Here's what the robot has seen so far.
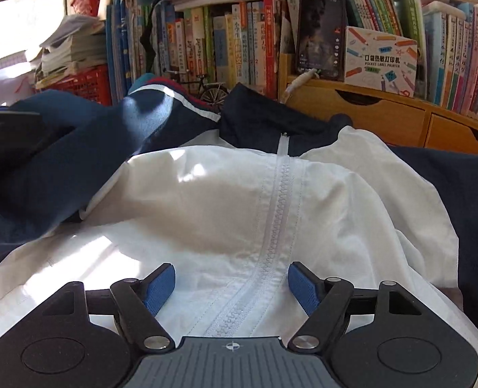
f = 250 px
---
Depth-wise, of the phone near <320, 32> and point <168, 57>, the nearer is the phone near <320, 32>.
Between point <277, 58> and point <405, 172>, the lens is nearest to point <405, 172>.
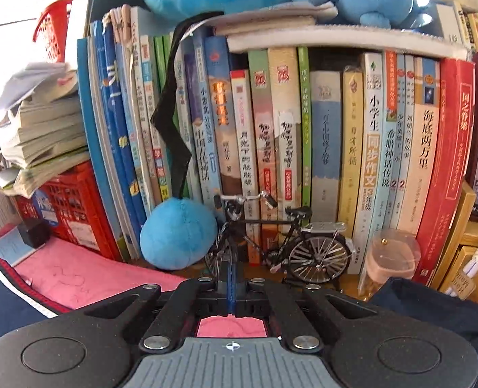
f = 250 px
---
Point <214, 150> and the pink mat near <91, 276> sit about 22 cm from each other.
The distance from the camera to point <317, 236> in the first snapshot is 14 cm.
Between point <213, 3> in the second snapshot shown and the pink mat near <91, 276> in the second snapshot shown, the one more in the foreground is point <213, 3> in the second snapshot shown.
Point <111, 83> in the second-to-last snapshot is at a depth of 47 cm.
